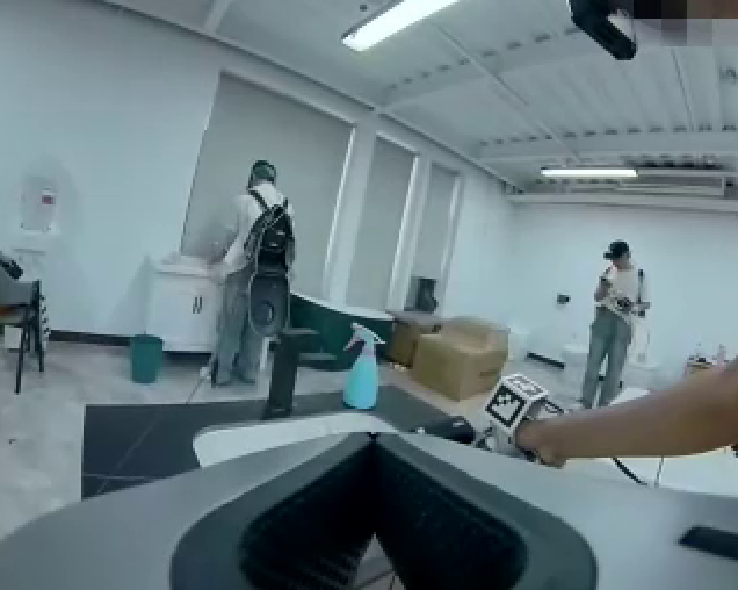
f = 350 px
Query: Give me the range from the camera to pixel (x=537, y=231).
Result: 497.5 cm
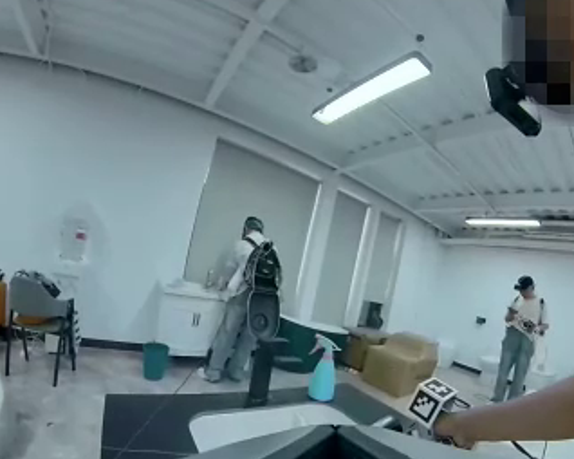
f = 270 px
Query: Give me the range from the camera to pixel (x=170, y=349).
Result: 242.8 cm
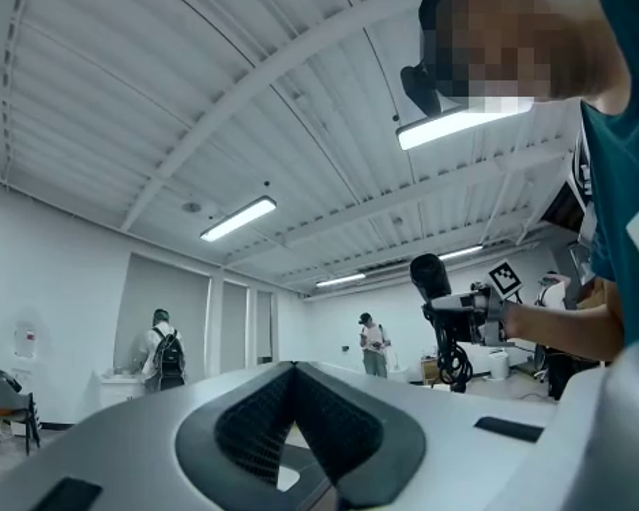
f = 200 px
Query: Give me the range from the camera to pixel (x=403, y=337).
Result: 461.5 cm
